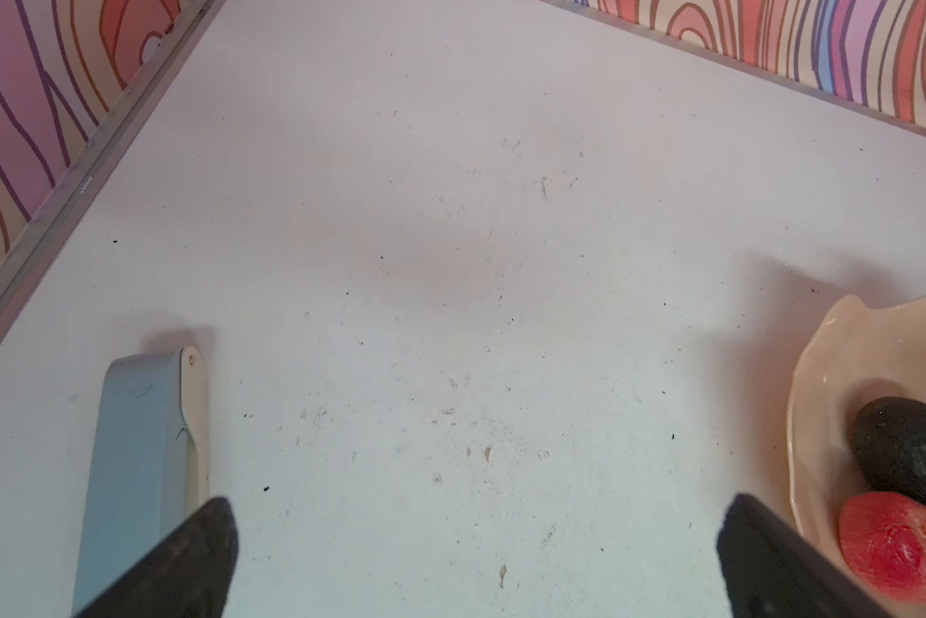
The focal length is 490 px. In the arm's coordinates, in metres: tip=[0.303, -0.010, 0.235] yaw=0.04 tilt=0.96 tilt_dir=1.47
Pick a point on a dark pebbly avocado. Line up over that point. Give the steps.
Dark pebbly avocado: pixel (908, 442)
Going straight down, the gripper lands at: (395, 528)
Gap right in the picture ≈ 0.322 m
Gap up in the picture ≈ 0.041 m
Picture right, in the arm's axes = (cos(yaw), sin(yaw)) = (cos(0.04), sin(0.04)) = (0.999, 0.040)
Picture up, in the arm's axes = (-sin(yaw), cos(yaw)) = (-0.040, 0.999)
Move = gap right × picture right + gap up × picture up = 0.322 × (0.999, 0.040) + 0.041 × (-0.040, 0.999) = (0.320, 0.054) m
Target = tip + move = (0.303, -0.010) + (0.320, 0.054) = (0.623, 0.044) m
Length of the move = √(0.320² + 0.054²) = 0.325 m
Lined up before the move (within 0.02 m)? 0.325 ≥ 0.02, so no
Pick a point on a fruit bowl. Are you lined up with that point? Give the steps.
Fruit bowl: pixel (908, 351)
Going straight down, the gripper lands at: (395, 528)
Gap right in the picture ≈ 0.372 m
Gap up in the picture ≈ 0.104 m
Picture right, in the arm's axes = (cos(yaw), sin(yaw)) = (cos(0.04), sin(0.04)) = (0.999, 0.040)
Picture up, in the arm's axes = (-sin(yaw), cos(yaw)) = (-0.040, 0.999)
Move = gap right × picture right + gap up × picture up = 0.372 × (0.999, 0.040) + 0.104 × (-0.040, 0.999) = (0.367, 0.119) m
Target = tip + move = (0.303, -0.010) + (0.367, 0.119) = (0.670, 0.109) m
Length of the move = √(0.367² + 0.119²) = 0.386 m
Lined up (within 0.02 m)? 0.386 ≥ 0.02, so no
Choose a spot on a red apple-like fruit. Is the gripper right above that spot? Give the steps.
Red apple-like fruit: pixel (893, 536)
Going straight down, the gripper lands at: (395, 528)
Gap right in the picture ≈ 0.294 m
Gap up in the picture ≈ -0.008 m
Picture right, in the arm's axes = (cos(yaw), sin(yaw)) = (cos(0.04), sin(0.04)) = (0.999, 0.040)
Picture up, in the arm's axes = (-sin(yaw), cos(yaw)) = (-0.040, 0.999)
Move = gap right × picture right + gap up × picture up = 0.294 × (0.999, 0.040) + (-0.008) × (-0.040, 0.999) = (0.294, 0.004) m
Target = tip + move = (0.303, -0.010) + (0.294, 0.004) = (0.597, -0.006) m
Length of the move = √(0.294² + 0.004²) = 0.294 m
Lined up (within 0.02 m)? 0.294 ≥ 0.02, so no
